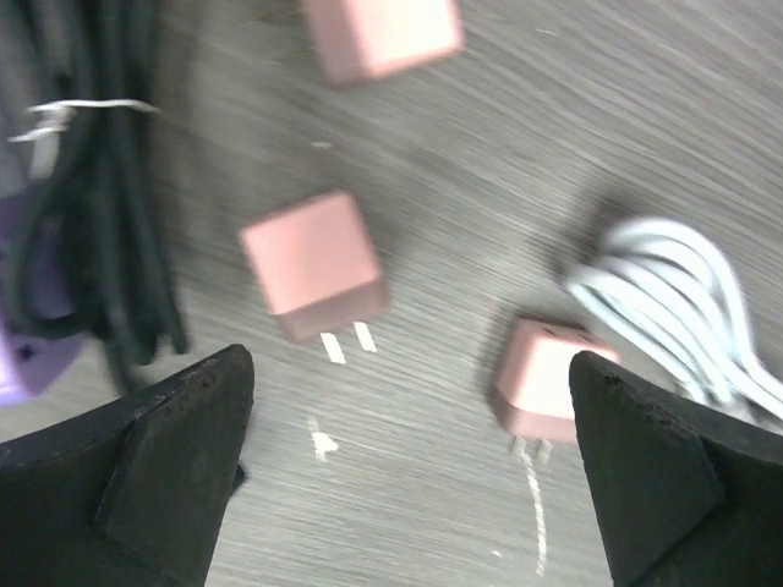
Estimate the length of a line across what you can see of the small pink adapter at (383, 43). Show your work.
Physical span ≈ 4.8 cm
Endpoints: (313, 43), (463, 43)
Span in pixels = 463 - 313 = 150 px
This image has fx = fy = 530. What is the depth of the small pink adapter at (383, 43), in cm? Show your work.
Depth = focal length × physical span / span in pixels = 530 × 4.8 / 150 = 17.0 cm
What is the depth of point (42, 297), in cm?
16.1
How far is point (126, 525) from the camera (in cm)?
8.3
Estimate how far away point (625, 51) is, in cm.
20.7
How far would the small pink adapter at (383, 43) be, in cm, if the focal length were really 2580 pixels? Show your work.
Depth = focal length × physical span / span in pixels = 2580 × 4.8 / 150 = 82.6 cm
